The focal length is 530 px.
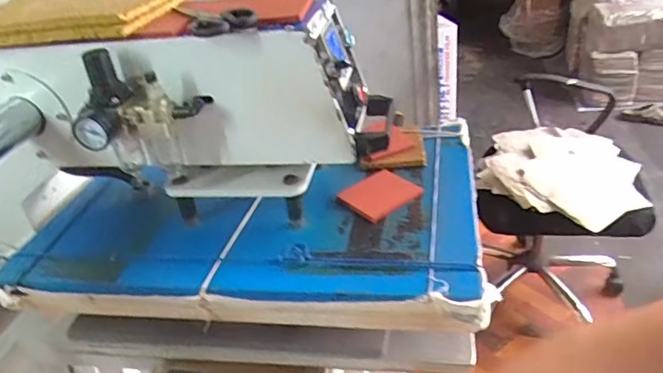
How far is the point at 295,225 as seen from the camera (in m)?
0.683

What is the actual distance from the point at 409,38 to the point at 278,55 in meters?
1.329

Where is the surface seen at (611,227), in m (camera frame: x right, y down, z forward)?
(0.775, 0.114, 1.459)

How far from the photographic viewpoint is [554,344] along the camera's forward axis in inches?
15.49

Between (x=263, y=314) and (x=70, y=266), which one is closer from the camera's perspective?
(x=263, y=314)

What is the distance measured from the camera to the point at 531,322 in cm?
189.5

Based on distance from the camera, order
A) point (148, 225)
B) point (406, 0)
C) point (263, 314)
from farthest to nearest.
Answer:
point (406, 0), point (148, 225), point (263, 314)

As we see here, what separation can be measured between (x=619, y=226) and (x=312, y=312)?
1.218 metres

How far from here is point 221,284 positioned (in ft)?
2.001

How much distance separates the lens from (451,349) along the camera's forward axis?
25.48 inches

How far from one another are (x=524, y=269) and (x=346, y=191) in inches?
54.78

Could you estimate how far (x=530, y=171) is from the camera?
159.0 cm

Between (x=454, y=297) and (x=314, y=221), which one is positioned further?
(x=314, y=221)

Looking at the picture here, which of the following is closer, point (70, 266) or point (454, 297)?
point (454, 297)

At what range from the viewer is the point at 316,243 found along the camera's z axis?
0.654m

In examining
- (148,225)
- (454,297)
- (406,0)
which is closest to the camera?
(454,297)

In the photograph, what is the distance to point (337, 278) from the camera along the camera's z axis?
1.941 feet

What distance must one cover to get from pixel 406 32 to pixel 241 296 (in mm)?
1372

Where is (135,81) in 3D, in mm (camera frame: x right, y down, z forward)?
(-226, -121, 607)

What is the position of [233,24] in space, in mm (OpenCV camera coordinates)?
(-102, -168, 547)

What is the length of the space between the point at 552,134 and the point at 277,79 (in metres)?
1.457

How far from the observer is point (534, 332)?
6.108 ft

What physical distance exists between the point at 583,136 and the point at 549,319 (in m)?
0.659
